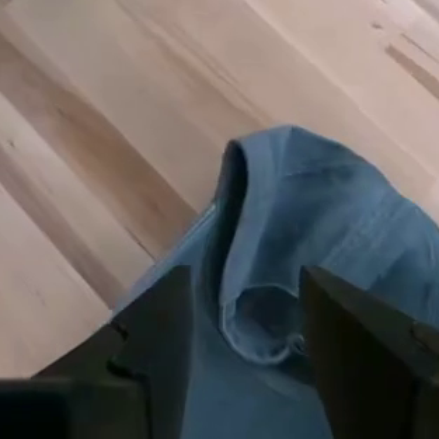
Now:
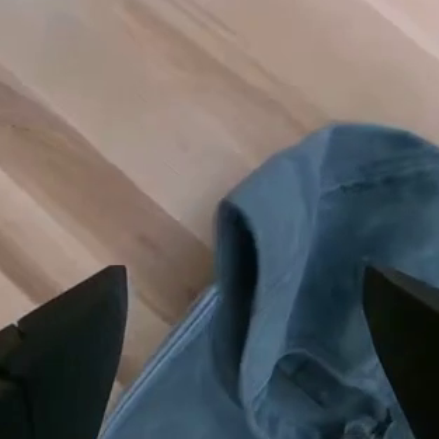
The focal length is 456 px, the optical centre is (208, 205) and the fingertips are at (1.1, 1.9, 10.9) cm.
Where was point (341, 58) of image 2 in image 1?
[297, 97]
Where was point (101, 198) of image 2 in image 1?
[121, 170]
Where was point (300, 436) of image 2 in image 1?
[255, 345]
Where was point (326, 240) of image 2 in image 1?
[282, 205]
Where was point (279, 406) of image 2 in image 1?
[242, 324]
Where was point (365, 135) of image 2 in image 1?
[310, 139]
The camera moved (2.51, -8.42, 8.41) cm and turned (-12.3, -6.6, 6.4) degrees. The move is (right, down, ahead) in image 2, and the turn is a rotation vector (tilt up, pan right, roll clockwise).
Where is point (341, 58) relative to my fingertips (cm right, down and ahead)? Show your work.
Same point in image 1: (297, 97)
Lens distortion: small
Corrected for the turn = (297, 97) rotated by (12.3, 6.6, -6.4) degrees = (343, -33)
Parallax in y = -33 - 58 = -91 px
Pixels from centre = -33 - 205 = -238 px
Depth = (focal length * move down - pixels from centre * move ahead) / parallax = (456 * (-8.42) - (-238) * 8.41) / (-91) = (-3839.52 - (-2001.58)) / (-91) = -1837.94 / (-91) = 20.2 cm
Right of the camera = (x - centre x) * depth / focal length = (341 - 208) * 20.2 / 456 = 5.9 cm
Down from the camera = (y - centre y) * depth / focal length = (58 - 205) * 20.2 / 456 = -6.5 cm
Offset = (right, down, depth) - fingertips = (5.9, -6.5, 20.2) - (1.1, 1.9, 10.9) = (4.8, -8.4, 9.3) cm
Would closing now pinch that exact spot? no
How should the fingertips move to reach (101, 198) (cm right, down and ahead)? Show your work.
Same point in image 1: (121, 170)
Lens distortion: small
Corrected for the turn = (121, 170) rotated by (12.3, 6.6, -6.4) degrees = (163, 77)
Parallax in y = 77 - 198 = -121 px
Pixels from centre = 77 - 205 = -128 px
Depth = (focal length * move down - pixels from centre * move ahead) / parallax = (456 * (-8.42) - (-128) * 8.41) / (-121) = (-3839.52 - (-1076.48)) / (-121) = -2763.04 / (-121) = 22.8 cm
Right of the camera = (x - centre x) * depth / focal length = (101 - 208) * 22.8 / 456 = -5.3 cm
Down from the camera = (y - centre y) * depth / focal length = (198 - 205) * 22.8 / 456 = -0.3 cm
Offset = (right, down, depth) - fingertips = (-5.3, -0.3, 22.8) - (1.1, 1.9, 10.9) = (-6.4, -2.2, 11.9) cm
Would closing now pinch that exact spot? no
